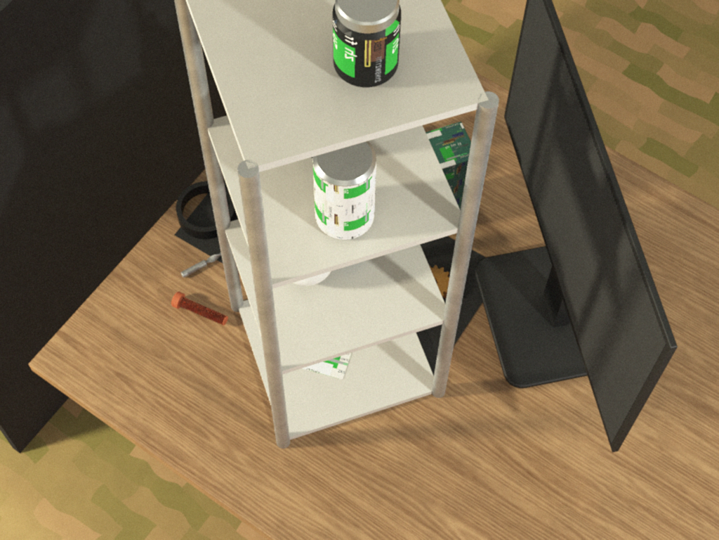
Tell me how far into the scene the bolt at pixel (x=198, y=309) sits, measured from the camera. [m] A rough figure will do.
1.9 m
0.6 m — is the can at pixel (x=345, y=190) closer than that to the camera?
No
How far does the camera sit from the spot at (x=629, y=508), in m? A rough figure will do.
1.8 m
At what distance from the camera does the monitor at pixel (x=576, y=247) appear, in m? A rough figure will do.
1.6 m
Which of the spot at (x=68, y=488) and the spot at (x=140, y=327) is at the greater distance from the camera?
The spot at (x=68, y=488)
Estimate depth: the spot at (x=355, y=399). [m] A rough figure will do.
1.8 m
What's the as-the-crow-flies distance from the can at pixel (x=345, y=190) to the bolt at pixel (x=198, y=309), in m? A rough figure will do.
0.6 m
